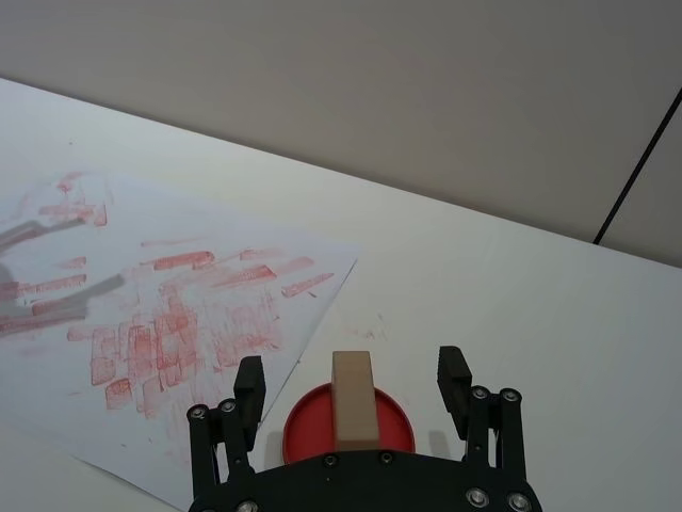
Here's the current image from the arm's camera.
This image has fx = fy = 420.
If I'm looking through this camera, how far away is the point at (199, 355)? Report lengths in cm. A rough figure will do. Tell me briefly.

24 centimetres, roughly.

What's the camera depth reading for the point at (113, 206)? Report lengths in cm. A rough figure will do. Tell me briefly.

I'd say 35 centimetres.

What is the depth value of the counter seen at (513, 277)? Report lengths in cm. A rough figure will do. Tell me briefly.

Close to 32 centimetres.

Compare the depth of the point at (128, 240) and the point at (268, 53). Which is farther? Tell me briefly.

The point at (268, 53) sits farther back.

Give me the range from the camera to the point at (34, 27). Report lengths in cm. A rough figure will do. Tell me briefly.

It's roughly 48 centimetres from the lens.

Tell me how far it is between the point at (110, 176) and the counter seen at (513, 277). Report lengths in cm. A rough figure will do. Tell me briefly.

Around 36 centimetres, point to point.

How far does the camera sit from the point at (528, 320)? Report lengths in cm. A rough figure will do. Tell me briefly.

That's 29 centimetres.

